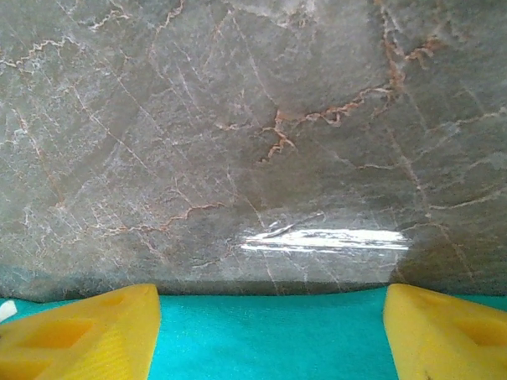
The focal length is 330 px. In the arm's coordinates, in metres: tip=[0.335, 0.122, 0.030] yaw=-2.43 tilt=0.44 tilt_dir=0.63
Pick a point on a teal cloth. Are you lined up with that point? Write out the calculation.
Teal cloth: pixel (326, 337)
Going straight down, the gripper lands at: (289, 271)
Error right in the picture ≈ 0.015 m
Error up in the picture ≈ -0.014 m
Picture right, in the arm's axes = (cos(yaw), sin(yaw)) = (cos(-2.43), sin(-2.43)) = (-0.757, -0.653)
Picture up, in the arm's axes = (-sin(yaw), cos(yaw)) = (0.653, -0.757)
Move = error right × picture right + error up × picture up = 0.015 × (-0.757, -0.653) + (-0.014) × (0.653, -0.757) = (-0.020, 0.001) m
New position = tip + move = (0.335, 0.122) + (-0.020, 0.001) = (0.315, 0.123) m
Distance to move = √((-0.020)² + 0.001²) = 0.02002 m
Lined up (within 0.02 m)? 0.02002 ≥ 0.02, so no
